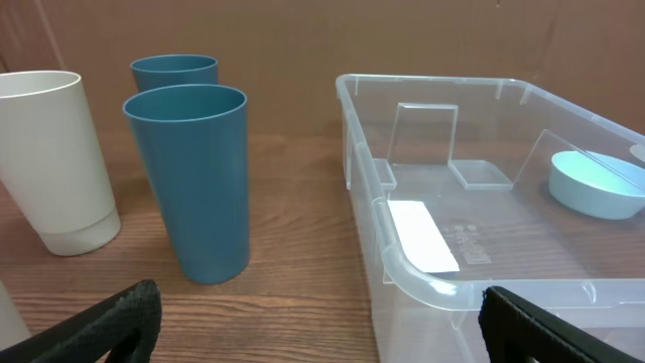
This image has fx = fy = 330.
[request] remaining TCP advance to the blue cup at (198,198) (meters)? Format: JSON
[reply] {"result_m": 0.15}
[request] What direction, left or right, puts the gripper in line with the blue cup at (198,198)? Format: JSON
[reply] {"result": "left"}
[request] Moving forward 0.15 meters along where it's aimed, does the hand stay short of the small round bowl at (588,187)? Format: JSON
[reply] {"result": true}
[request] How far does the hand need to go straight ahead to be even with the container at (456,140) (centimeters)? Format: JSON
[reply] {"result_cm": 39}
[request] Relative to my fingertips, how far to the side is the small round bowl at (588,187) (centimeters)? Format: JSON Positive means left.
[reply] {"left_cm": -28}
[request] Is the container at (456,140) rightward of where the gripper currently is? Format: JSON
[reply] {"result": true}
